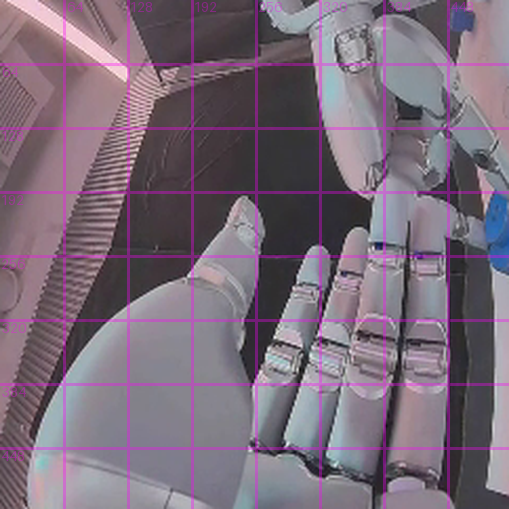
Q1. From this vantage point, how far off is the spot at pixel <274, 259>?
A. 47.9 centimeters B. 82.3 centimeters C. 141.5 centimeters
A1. B. 82.3 centimeters

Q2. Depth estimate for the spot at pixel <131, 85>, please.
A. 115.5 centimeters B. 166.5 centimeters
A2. B. 166.5 centimeters

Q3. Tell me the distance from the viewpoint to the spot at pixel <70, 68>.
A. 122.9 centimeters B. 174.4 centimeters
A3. B. 174.4 centimeters

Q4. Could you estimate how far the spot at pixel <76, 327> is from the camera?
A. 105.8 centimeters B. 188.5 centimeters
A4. A. 105.8 centimeters

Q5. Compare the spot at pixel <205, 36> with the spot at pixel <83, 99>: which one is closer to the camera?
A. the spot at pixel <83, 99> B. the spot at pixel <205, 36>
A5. B. the spot at pixel <205, 36>

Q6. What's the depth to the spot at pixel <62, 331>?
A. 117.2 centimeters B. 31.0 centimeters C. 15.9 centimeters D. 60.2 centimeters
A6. A. 117.2 centimeters

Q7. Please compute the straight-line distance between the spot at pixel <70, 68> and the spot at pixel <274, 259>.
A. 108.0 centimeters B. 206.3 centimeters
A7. B. 206.3 centimeters

